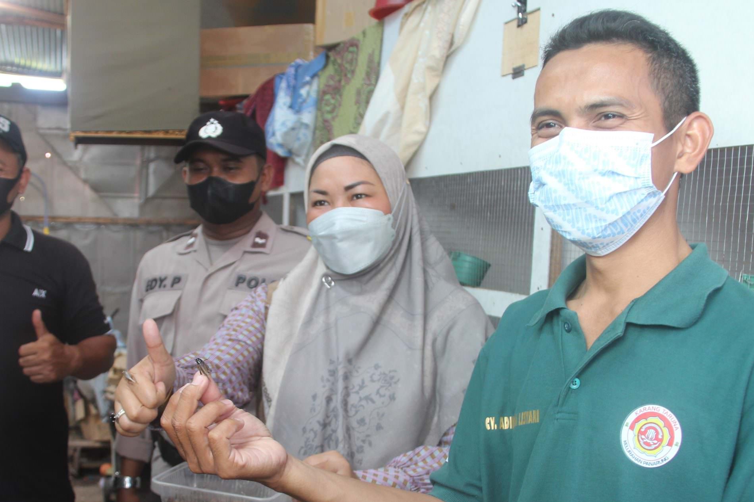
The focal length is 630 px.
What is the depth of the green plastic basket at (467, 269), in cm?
232.0
